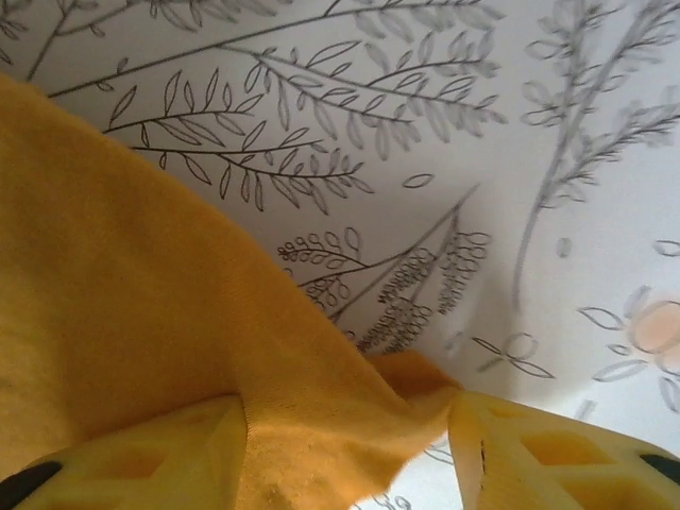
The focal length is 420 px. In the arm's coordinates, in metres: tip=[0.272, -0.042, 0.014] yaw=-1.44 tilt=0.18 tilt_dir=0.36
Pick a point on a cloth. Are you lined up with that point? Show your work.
Cloth: at (145, 308)
Spot straight below the gripper: (348, 412)
Offset right in the picture: about -0.041 m
Offset up in the picture: about 0.027 m
Picture right, in the arm's axes = (cos(yaw), sin(yaw)) = (cos(-1.44), sin(-1.44)) = (0.130, -0.991)
Picture up, in the arm's axes = (-sin(yaw), cos(yaw)) = (0.991, 0.130)
Move = offset right * picture right + offset up * picture up = -0.041 * (0.130, -0.991) + 0.027 * (0.991, 0.130) = (0.021, 0.044) m
New position = tip + move = (0.272, -0.042) + (0.021, 0.044) = (0.293, 0.002) m
Length of the move = sqrt(0.021^2 + 0.044^2) = 0.049 m
Lined up (within 0.02 m)? 0.049 >= 0.02, so no
